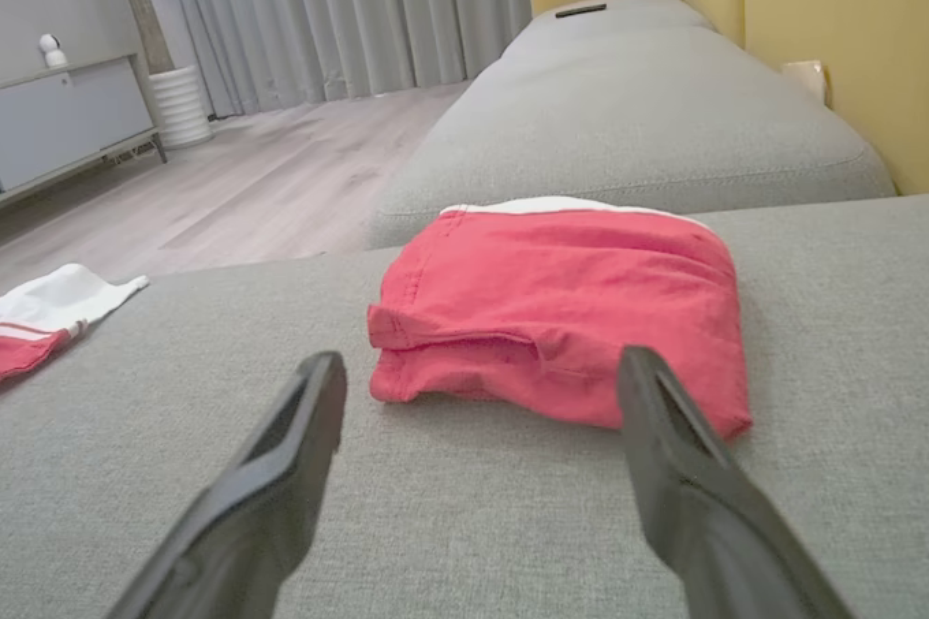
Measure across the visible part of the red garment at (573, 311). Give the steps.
Actual size: about 15.7 cm
Opposite edges: (382, 288), (740, 331)
Size in the image = sqrt((740 - 382)^2 + (331 - 288)^2) = 361 px
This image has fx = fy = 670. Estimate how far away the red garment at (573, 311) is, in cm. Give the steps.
Distance = focal length * actual size / size in the image = 670 * 15.7 / 361 = 29.1 cm
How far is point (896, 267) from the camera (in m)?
0.347
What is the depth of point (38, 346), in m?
0.424
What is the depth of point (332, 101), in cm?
410.0
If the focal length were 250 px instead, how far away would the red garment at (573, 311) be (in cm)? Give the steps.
Distance = focal length * actual size / size in the image = 250 * 15.7 / 361 = 10.9 cm
